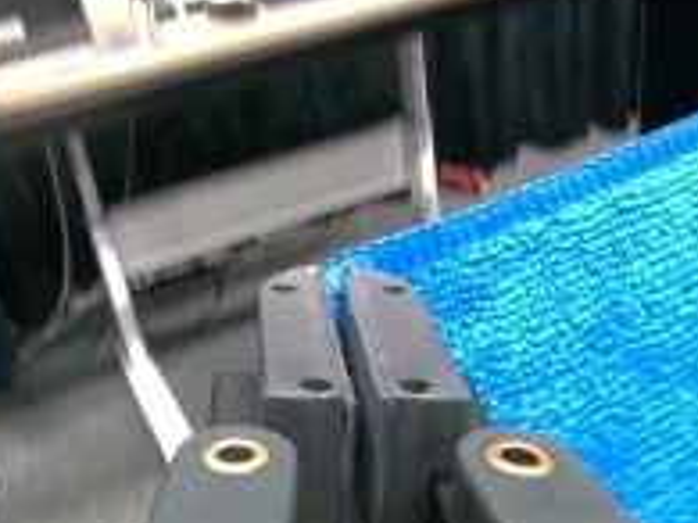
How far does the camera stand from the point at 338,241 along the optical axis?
6.982ft

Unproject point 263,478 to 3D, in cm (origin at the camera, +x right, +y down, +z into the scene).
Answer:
(-0.8, 1.9, 6.7)

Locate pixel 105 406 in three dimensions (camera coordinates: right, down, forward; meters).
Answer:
(-0.516, 0.306, 1.584)

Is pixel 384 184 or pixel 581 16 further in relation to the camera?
pixel 581 16

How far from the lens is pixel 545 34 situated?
2.410 metres

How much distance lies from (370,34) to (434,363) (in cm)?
99.3

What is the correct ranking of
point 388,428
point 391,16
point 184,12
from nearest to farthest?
point 388,428, point 391,16, point 184,12

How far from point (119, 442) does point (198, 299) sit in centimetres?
53.6

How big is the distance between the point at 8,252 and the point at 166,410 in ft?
1.994

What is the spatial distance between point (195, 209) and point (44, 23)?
0.521 m

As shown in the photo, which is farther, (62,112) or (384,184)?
(384,184)

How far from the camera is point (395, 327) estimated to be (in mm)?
95

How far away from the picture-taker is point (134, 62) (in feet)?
3.430

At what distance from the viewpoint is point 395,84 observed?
217.7 centimetres

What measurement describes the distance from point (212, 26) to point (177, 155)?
2.481 ft

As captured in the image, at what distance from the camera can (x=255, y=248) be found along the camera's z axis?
2144 mm

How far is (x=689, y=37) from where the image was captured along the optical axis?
4.578 feet

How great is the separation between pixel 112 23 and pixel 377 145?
2.602 feet

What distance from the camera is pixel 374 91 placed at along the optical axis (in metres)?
2.145

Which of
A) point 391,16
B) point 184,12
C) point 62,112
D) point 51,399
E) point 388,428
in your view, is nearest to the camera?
point 388,428

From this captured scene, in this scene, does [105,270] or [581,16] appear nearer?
[105,270]

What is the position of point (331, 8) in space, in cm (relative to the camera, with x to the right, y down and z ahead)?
(-3.1, -37.5, 117.6)

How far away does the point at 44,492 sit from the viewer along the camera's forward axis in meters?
1.370
